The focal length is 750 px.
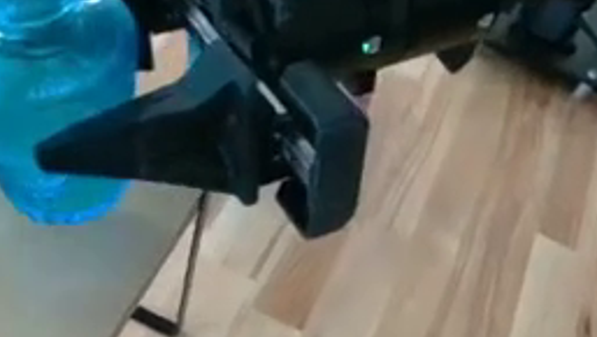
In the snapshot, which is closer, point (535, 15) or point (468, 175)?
point (468, 175)

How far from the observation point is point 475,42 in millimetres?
360

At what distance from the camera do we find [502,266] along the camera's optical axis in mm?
573

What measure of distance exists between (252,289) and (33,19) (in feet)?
0.965

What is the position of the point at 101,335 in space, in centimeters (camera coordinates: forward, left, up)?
(30.2, 8.2, -7.0)

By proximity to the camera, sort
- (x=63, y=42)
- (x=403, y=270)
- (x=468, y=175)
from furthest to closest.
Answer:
(x=468, y=175), (x=403, y=270), (x=63, y=42)

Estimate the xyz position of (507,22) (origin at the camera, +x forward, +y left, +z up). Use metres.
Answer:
(0.750, -0.195, 0.135)

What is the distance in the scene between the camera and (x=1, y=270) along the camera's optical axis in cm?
31.1

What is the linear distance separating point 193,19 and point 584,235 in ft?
1.365

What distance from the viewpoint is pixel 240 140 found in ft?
0.896

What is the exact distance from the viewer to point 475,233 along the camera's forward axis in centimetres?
58.9

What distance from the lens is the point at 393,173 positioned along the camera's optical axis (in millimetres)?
612

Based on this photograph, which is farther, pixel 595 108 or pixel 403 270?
pixel 595 108

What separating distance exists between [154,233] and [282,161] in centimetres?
9.5

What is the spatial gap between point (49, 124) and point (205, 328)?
0.250m

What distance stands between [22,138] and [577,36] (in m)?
0.605

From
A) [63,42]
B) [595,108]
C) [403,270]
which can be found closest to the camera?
[63,42]

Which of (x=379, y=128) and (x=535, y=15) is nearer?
(x=379, y=128)

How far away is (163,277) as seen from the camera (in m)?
0.499

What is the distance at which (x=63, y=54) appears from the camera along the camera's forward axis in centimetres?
25.7

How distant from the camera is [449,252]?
0.570 m

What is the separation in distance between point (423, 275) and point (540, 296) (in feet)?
0.291

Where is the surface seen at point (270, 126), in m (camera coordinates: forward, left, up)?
(0.269, 0.010, 0.014)
